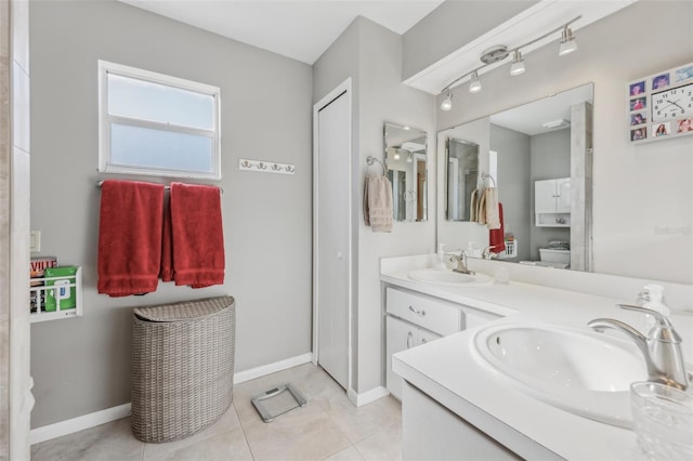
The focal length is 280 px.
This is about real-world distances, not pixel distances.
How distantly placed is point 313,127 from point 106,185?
1.49m

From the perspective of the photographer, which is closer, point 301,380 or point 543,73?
point 543,73

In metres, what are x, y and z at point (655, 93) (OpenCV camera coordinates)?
(1.33, -0.59, 1.20)

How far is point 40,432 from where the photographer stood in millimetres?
1527

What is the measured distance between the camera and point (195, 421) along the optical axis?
5.23ft

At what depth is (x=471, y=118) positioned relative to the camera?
1.98m

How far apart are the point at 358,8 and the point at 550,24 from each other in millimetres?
1078

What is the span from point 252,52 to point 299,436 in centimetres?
265

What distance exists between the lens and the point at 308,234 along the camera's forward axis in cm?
242

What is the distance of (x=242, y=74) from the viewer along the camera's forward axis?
2115 millimetres

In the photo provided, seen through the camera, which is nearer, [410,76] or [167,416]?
[167,416]

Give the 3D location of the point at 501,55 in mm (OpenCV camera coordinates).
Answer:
(901, -1014, 1613)

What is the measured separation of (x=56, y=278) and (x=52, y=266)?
0.09 metres

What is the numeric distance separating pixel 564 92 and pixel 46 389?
327 centimetres

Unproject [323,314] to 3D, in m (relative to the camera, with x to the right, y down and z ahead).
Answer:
(-0.19, 0.69, 2.28)

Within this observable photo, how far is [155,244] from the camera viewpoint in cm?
172

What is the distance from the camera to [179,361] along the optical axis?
1.57 meters

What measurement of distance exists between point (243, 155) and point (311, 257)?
992 millimetres

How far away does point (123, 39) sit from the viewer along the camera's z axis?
1.73 m

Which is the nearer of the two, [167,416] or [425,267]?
[167,416]

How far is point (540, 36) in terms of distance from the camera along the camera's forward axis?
1.48m
